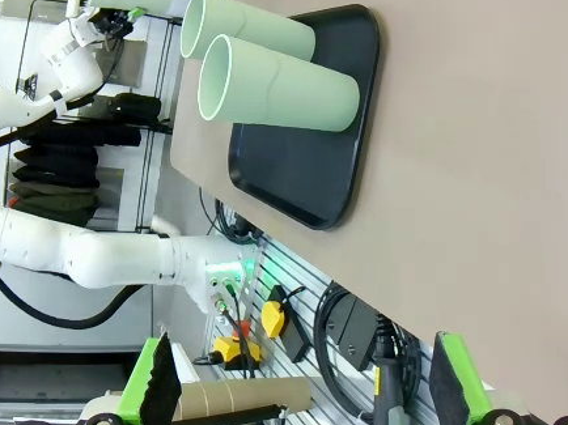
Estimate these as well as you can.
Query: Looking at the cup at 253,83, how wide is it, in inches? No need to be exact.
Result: 3 inches
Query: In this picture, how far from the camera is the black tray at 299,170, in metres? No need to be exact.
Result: 0.61 metres
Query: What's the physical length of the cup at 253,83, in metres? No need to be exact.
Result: 0.17 metres
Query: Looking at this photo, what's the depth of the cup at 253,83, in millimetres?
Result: 432 millimetres
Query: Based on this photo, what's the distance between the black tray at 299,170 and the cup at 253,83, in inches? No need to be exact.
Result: 8 inches
